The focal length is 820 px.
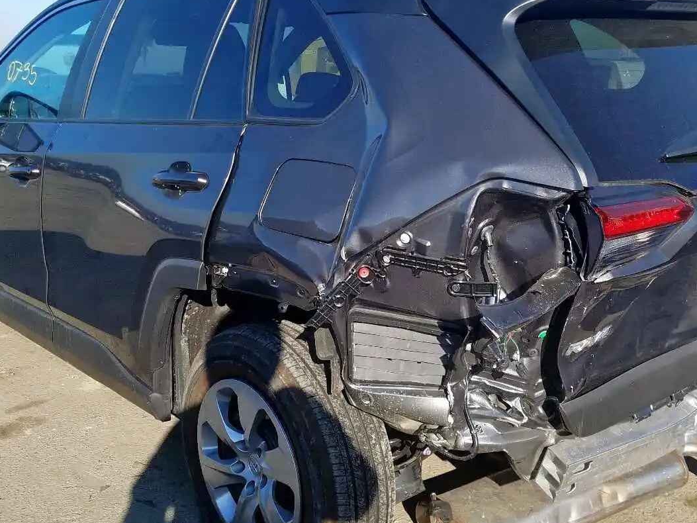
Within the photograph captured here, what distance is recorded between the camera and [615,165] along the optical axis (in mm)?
2249

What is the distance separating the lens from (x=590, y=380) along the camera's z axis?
7.63 feet

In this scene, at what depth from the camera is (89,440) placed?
3935 mm

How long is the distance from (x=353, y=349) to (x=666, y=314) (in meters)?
0.94

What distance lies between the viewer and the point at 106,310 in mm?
3340

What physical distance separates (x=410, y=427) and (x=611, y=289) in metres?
0.76

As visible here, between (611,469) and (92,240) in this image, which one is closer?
(611,469)

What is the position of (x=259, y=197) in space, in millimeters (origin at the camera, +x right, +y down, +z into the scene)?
(-277, -200, 2588)

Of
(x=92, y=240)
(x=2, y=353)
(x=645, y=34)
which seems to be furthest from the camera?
(x=2, y=353)

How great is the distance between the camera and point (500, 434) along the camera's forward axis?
237 centimetres

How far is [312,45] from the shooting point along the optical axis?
2.68 meters

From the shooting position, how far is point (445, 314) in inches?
91.8

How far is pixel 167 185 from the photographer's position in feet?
9.48

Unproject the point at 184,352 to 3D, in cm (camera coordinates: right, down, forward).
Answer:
(-62, 34, 315)

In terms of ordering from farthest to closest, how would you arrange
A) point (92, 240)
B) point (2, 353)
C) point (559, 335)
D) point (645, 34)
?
point (2, 353) → point (92, 240) → point (645, 34) → point (559, 335)

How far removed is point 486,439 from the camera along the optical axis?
93.0 inches

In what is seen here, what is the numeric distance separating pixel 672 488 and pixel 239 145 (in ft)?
6.58

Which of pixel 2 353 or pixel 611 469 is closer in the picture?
pixel 611 469

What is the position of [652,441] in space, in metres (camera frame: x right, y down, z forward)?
(0.98, 0.58, 2.60)

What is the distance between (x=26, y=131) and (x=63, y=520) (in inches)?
67.8

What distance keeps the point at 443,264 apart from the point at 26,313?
2.49 m

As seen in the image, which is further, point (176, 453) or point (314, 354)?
point (176, 453)

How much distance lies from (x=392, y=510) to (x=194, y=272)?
102cm
